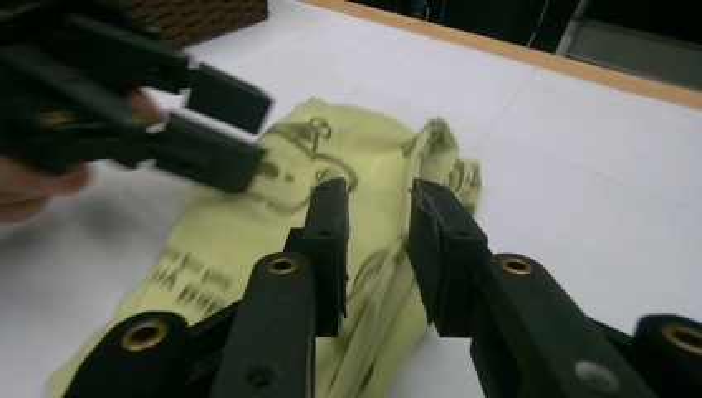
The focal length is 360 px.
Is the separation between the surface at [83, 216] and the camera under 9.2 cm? nope
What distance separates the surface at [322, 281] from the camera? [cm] That's 7.2 cm.
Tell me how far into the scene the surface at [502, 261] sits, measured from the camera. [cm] 7.1 cm.
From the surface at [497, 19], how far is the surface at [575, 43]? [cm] Just about 31.8 cm.
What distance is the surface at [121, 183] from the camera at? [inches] I'd estimate 9.3 in.
